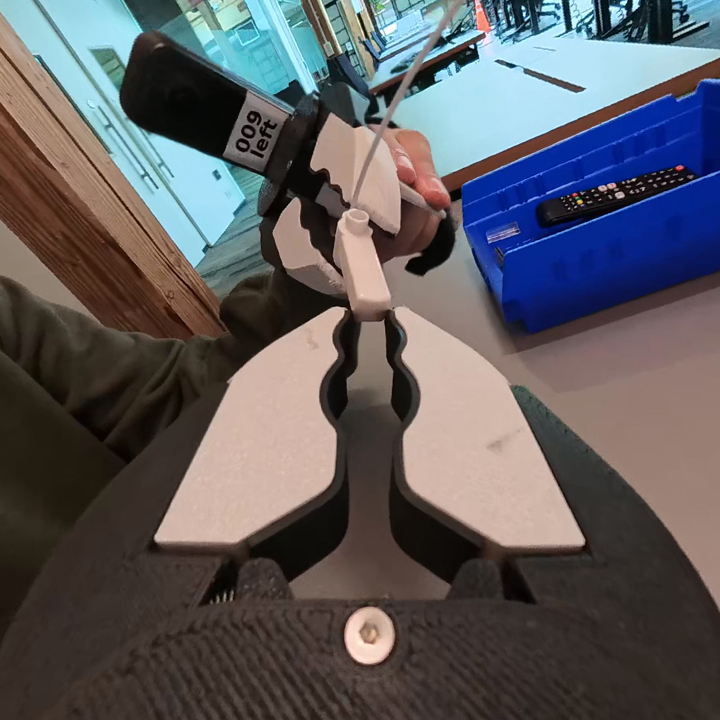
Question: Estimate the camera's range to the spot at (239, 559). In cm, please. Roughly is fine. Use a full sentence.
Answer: In camera coordinates, the spot at (239, 559) has a depth of 6 centimetres.

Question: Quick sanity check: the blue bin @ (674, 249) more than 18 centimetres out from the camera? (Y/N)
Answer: Y

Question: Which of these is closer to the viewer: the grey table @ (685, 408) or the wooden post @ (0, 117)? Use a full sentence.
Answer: In this photo, of the grey table @ (685, 408) and the wooden post @ (0, 117), the one closer to the camera is the grey table.

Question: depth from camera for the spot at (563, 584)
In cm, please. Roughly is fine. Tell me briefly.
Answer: The spot at (563, 584) sits 6 centimetres from the camera.

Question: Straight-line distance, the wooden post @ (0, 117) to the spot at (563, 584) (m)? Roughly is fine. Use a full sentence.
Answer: Taking depth into account, the wooden post @ (0, 117) and the spot at (563, 584) are 0.98 metres apart.

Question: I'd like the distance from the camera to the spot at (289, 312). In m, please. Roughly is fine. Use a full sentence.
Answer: Measured from the camera, the spot at (289, 312) is 0.36 metres away.

